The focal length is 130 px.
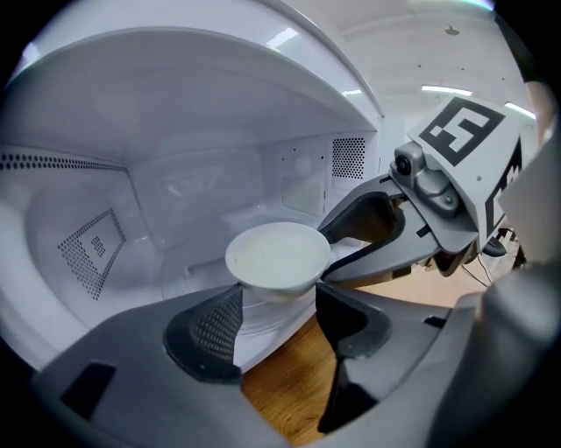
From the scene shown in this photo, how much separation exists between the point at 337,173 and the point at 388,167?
3.17 inches

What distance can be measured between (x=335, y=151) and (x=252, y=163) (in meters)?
0.203

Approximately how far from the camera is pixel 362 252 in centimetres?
9.6

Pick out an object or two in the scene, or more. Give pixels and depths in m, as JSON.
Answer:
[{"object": "white bowl", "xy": [279, 256], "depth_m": 0.111}]

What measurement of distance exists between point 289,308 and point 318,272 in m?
0.055

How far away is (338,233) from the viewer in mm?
150

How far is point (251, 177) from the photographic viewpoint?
0.321m

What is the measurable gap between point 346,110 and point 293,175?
174 mm

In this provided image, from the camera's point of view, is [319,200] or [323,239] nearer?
[323,239]

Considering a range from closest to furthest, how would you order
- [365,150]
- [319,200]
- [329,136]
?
[365,150], [329,136], [319,200]

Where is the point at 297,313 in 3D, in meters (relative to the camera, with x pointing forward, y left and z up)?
(0.114, -0.018, -0.089)

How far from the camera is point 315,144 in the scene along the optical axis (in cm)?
19.3

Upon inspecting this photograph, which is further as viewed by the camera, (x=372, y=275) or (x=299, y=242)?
(x=299, y=242)

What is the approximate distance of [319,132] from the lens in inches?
6.57

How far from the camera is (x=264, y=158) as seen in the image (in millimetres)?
299

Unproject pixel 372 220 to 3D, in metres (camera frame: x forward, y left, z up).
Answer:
(0.131, -0.105, 0.003)

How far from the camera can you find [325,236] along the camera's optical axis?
148mm

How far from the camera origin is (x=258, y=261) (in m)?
0.105
